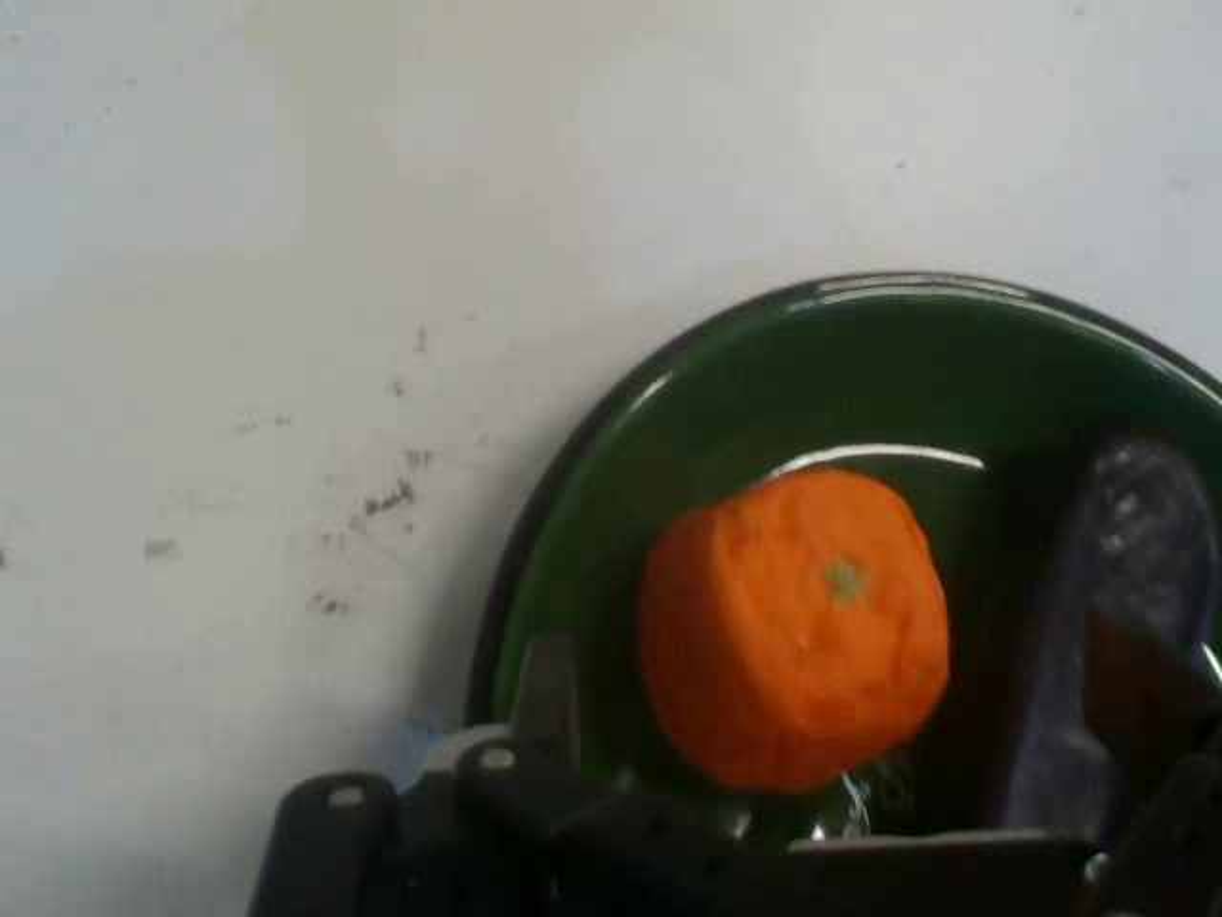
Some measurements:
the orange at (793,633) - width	7 centimetres
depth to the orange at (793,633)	22 centimetres
